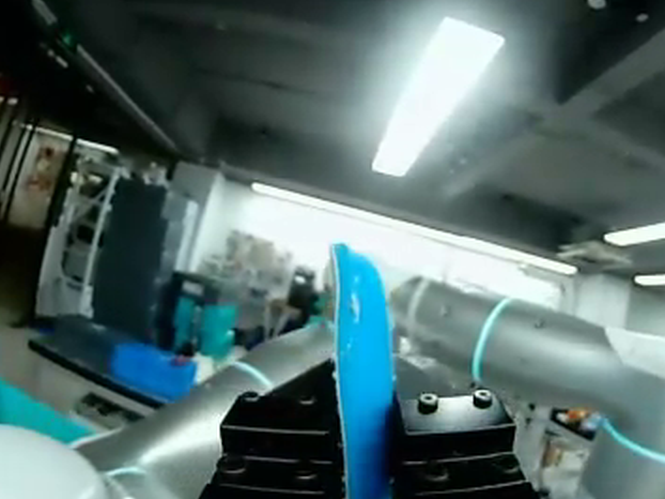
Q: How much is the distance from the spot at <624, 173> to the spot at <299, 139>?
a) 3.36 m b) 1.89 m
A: a
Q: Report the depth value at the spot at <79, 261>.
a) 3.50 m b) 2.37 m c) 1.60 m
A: a
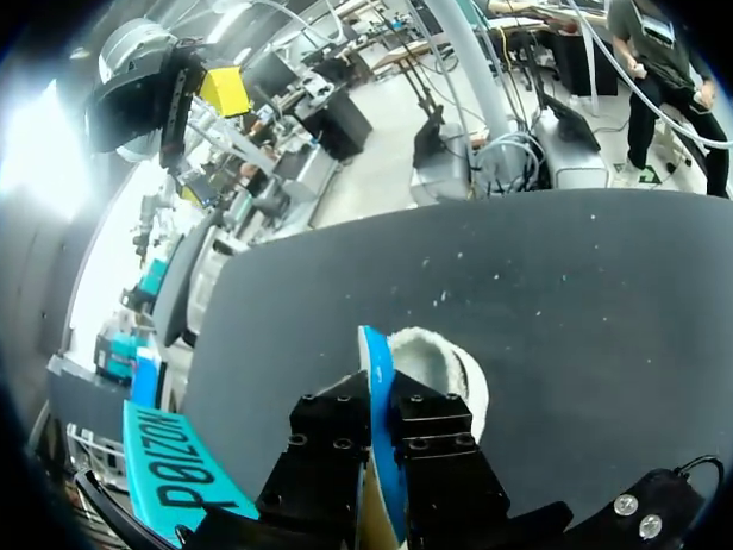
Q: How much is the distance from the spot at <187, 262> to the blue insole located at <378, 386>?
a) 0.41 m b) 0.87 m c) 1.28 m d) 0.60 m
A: c
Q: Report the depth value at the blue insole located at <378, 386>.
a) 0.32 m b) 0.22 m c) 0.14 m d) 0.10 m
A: d
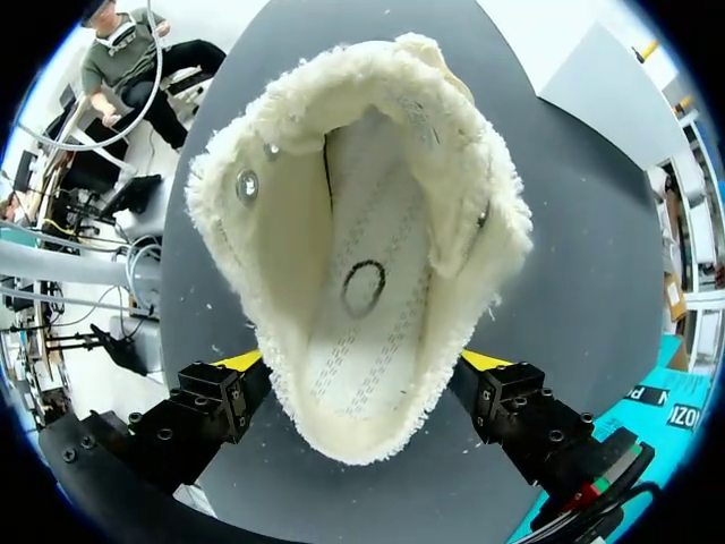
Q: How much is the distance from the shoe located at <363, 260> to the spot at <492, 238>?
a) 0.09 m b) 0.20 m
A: a
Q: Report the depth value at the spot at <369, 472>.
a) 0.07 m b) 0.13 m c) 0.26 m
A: b
